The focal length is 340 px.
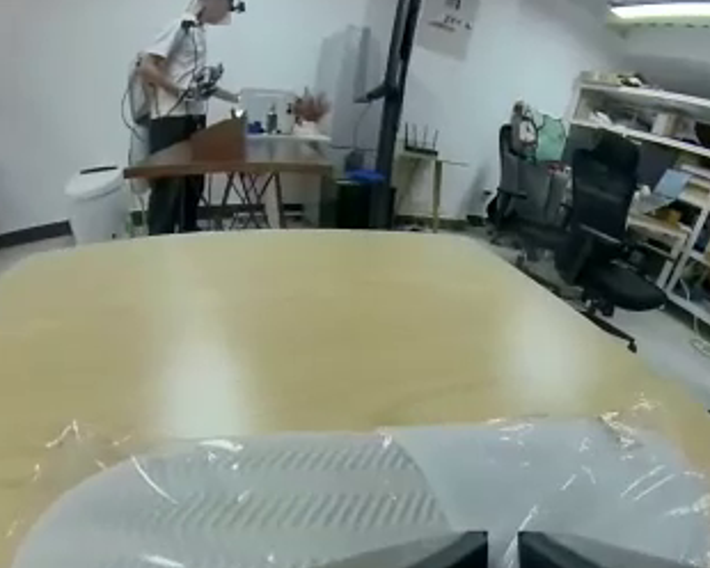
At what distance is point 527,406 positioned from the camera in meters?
0.18

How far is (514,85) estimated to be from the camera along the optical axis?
304.2 cm

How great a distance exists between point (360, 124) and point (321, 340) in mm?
2529

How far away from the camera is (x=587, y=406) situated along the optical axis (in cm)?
17.9

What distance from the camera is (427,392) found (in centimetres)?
19.7

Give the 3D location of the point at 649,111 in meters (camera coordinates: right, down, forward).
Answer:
(2.950, -2.179, 2.857)

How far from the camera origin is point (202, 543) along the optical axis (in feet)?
0.38

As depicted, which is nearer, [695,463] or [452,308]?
[695,463]

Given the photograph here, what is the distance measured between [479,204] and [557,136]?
1.46m

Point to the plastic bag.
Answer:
[674,479]

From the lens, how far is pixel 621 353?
24.1cm

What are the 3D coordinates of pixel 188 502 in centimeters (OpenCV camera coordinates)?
(-7.7, 8.5, 13.4)

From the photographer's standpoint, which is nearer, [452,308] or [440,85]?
[452,308]

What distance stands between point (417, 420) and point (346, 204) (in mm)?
2273

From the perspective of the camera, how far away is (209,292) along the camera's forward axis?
1.021 feet

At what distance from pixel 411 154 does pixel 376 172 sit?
46.54 inches

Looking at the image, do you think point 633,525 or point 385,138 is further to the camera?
point 385,138

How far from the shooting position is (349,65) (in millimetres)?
2342
